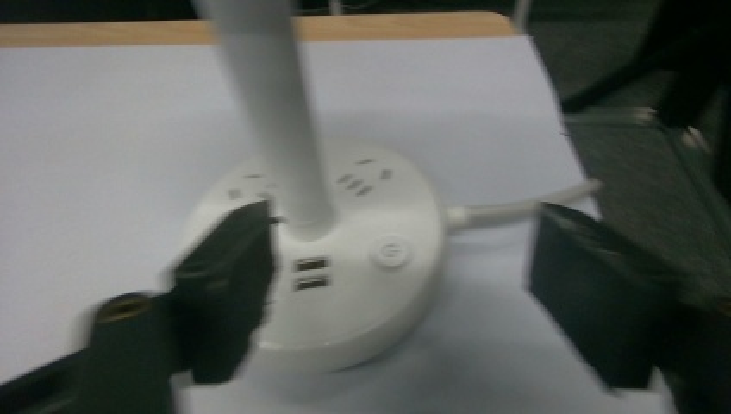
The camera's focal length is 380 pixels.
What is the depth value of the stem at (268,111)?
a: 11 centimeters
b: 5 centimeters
a: 11 centimeters
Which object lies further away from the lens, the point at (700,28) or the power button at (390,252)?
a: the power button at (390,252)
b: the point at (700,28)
b: the point at (700,28)
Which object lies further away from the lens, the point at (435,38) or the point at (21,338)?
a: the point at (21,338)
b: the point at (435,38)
b: the point at (435,38)
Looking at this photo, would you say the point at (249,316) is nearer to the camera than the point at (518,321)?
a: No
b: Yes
b: Yes
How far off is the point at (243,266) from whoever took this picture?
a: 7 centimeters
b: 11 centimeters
a: 7 centimeters
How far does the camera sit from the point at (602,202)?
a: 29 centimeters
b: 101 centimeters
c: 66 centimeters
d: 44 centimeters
b: 101 centimeters
